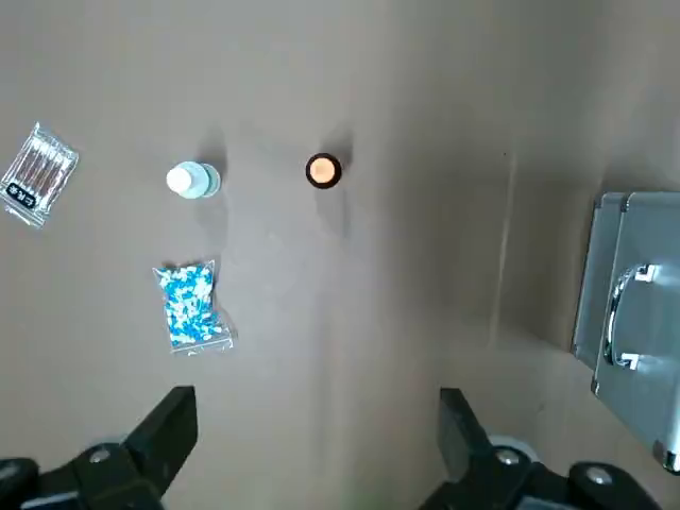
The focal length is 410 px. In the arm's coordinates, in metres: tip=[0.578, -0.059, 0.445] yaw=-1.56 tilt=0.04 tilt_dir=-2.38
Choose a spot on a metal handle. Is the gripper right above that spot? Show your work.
Metal handle: pixel (641, 271)
Going straight down, the gripper lands at: (332, 247)
Gap right in the image ≈ 0.309 m
Gap up in the image ≈ -0.002 m
Image right, in the arm's axes = (cos(yaw), sin(yaw)) = (cos(-1.56), sin(-1.56)) = (0.011, -1.000)
Image up, in the arm's axes = (-sin(yaw), cos(yaw)) = (1.000, 0.011)
Move = gap right * image right + gap up * image up = 0.309 * (0.011, -1.000) + (-0.002) * (1.000, 0.011) = (0.001, -0.309) m
Target = tip + move = (0.578, -0.059) + (0.001, -0.309) = (0.579, -0.368) m
Distance to move = sqrt(0.001^2 + (-0.309)^2) = 0.309 m
Lined up (within 0.02 m)? 0.309 >= 0.02, so no
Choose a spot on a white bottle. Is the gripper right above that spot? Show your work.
White bottle: pixel (192, 180)
Going straight down, the gripper lands at: (332, 247)
Gap right in the image ≈ -0.164 m
Gap up in the image ≈ 0.094 m
Image right, in the arm's axes = (cos(yaw), sin(yaw)) = (cos(-1.56), sin(-1.56)) = (0.011, -1.000)
Image up, in the arm's axes = (-sin(yaw), cos(yaw)) = (1.000, 0.011)
Move = gap right * image right + gap up * image up = -0.164 * (0.011, -1.000) + 0.094 * (1.000, 0.011) = (0.092, 0.165) m
Target = tip + move = (0.578, -0.059) + (0.092, 0.165) = (0.670, 0.106) m
Distance to move = sqrt(0.092^2 + 0.165^2) = 0.189 m
Lined up (within 0.02 m)? 0.189 >= 0.02, so no
